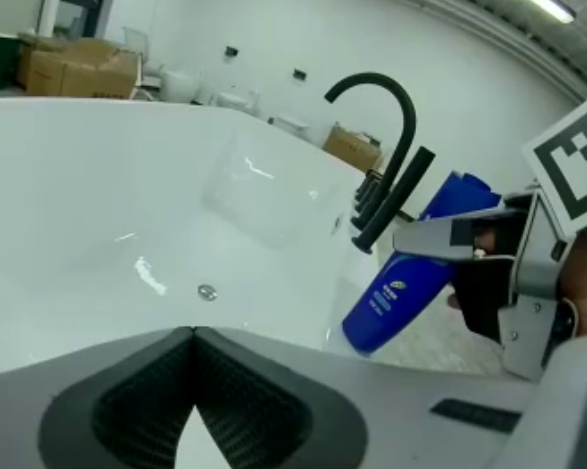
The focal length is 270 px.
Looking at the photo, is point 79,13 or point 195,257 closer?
point 195,257

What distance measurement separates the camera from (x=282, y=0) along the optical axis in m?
3.125

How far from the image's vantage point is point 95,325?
0.520 m

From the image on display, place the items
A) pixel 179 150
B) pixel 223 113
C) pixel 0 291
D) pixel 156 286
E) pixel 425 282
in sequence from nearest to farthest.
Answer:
pixel 425 282 < pixel 0 291 < pixel 156 286 < pixel 179 150 < pixel 223 113

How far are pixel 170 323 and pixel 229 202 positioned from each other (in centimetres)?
73.6

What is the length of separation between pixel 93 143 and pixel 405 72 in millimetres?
3791

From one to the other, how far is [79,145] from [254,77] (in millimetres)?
3762

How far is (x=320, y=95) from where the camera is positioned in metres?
3.534

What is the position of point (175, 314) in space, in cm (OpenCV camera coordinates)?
(-31.3, 23.5, 69.7)

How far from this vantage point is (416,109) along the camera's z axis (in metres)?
3.352

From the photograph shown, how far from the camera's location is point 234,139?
4.180ft

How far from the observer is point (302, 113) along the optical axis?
3.664m

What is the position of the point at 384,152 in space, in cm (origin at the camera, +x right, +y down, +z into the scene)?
(120.3, -101.2, 353.0)

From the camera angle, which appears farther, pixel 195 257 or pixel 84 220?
pixel 195 257

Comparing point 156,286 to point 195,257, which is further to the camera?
point 195,257

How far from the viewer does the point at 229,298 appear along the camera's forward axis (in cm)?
86.6

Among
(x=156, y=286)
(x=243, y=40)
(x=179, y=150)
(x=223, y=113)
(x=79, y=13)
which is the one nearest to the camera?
(x=156, y=286)

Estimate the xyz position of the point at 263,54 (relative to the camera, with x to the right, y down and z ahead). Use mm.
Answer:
(-276, -2596, 3458)

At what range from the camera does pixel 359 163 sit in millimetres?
2957

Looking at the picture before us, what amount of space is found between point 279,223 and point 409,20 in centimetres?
350.1

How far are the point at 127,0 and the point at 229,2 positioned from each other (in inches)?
62.37

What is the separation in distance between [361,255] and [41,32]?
3727 mm

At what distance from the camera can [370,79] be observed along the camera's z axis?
0.511 meters
